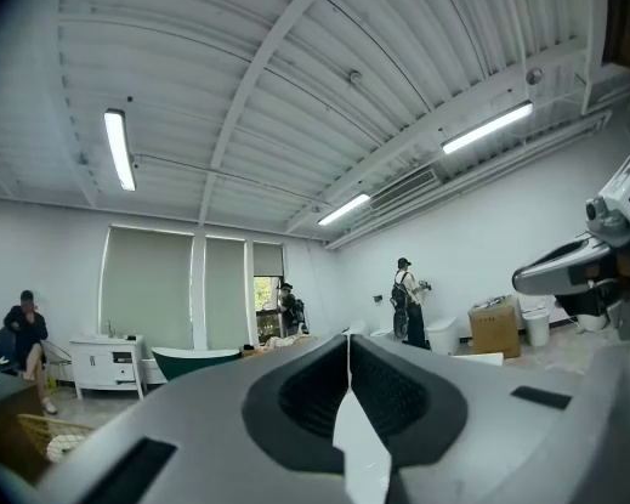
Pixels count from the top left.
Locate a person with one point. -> <413, 304>
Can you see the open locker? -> no
